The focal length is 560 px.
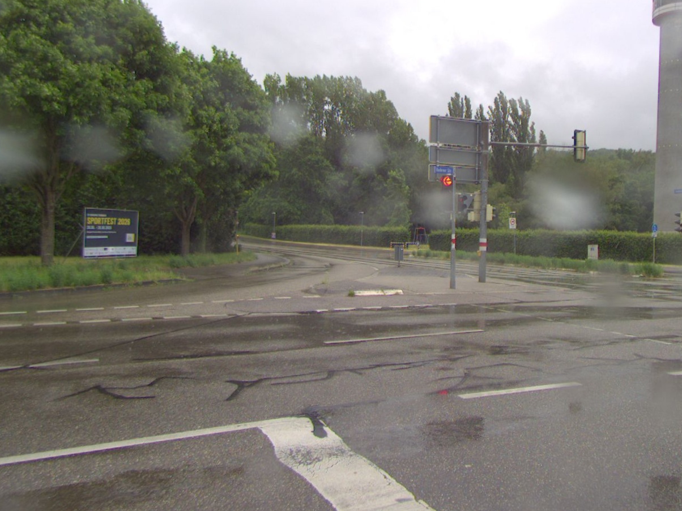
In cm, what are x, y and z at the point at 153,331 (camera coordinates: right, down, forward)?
(-939, 369, 2896)

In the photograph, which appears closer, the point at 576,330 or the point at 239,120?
the point at 576,330

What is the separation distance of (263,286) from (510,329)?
8393 millimetres

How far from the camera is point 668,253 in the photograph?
46.5m

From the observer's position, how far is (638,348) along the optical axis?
24.5 ft

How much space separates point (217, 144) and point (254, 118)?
8.33 feet

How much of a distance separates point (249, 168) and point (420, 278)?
14.6m

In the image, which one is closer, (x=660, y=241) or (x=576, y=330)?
(x=576, y=330)

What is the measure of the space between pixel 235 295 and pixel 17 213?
104 ft

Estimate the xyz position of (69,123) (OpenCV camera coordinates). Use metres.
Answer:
(-8.95, -4.22, 19.06)

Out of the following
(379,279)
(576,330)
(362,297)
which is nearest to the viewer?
(576,330)

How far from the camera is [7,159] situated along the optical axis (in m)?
25.0

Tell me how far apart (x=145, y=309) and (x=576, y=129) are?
19088 millimetres

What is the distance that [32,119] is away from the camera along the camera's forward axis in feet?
61.0

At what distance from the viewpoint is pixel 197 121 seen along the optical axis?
1364 inches

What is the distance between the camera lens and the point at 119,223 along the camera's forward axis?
27.7m

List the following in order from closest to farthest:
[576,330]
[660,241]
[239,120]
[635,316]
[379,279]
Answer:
[576,330] → [635,316] → [379,279] → [239,120] → [660,241]

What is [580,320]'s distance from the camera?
401 inches

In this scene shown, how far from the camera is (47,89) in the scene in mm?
18085

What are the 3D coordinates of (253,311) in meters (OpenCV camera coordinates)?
(-1.75, 1.09, 11.47)

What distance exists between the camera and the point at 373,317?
34.5 feet

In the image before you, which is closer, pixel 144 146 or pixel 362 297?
pixel 362 297

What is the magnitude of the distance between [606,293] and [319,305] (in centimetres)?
855
